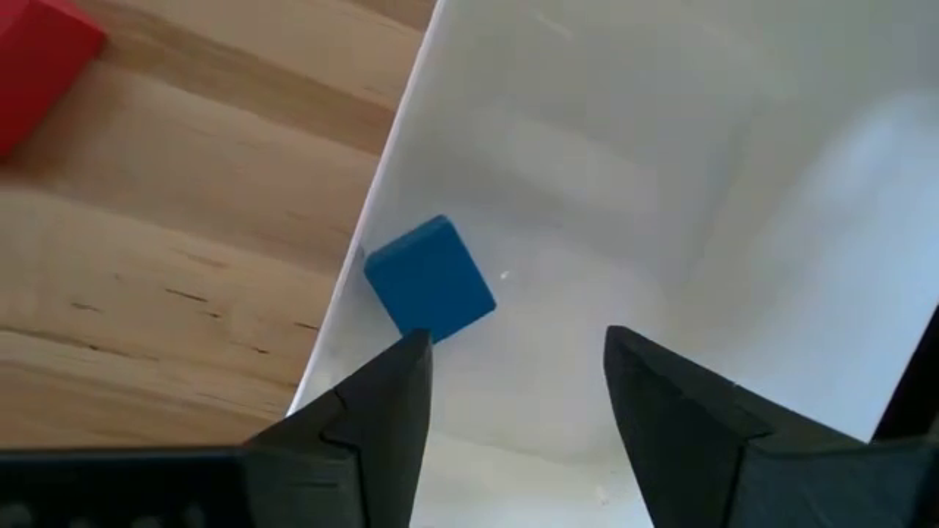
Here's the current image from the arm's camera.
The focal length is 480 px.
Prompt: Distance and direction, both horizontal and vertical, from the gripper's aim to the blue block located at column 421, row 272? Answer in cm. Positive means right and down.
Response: [-2.8, -0.3]

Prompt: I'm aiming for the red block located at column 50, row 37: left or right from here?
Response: left

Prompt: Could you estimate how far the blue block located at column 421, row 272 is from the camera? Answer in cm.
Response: 14.4

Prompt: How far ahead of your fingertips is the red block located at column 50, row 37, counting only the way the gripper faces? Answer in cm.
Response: 4.2

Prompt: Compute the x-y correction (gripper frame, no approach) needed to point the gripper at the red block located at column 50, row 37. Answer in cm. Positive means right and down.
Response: [-12.4, -6.8]

